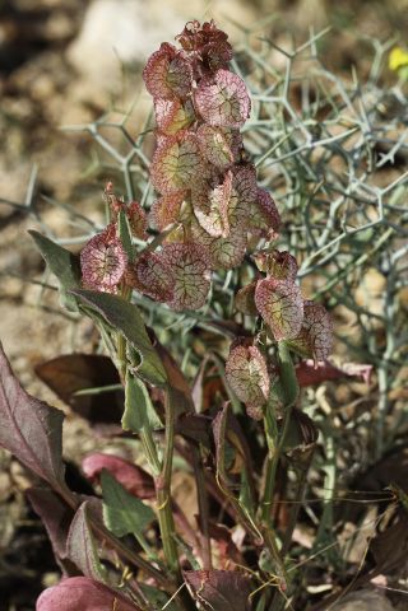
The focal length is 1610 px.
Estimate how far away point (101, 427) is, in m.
0.45
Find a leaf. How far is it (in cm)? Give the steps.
Position in the image: (128, 329)
Endpoints: (91, 290), (165, 383)
Size in pixels = √((165 − 91)² + (383 − 290)²) = 119 px
True size ≈ 2.6 cm
Depth = focal length × true size ÷ size in pixels = 1610 × 2.6 ÷ 119 = 35.2 cm
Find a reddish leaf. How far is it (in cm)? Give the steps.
Position in the image: (84, 378)
Endpoints: (47, 360), (121, 411)
Size in pixels = √((121 − 47)² + (411 − 360)²) = 90 px
True size ≈ 2.5 cm
Depth = focal length × true size ÷ size in pixels = 1610 × 2.5 ÷ 90 = 44.7 cm
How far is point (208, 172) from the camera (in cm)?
35.7
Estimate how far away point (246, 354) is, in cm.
36.3
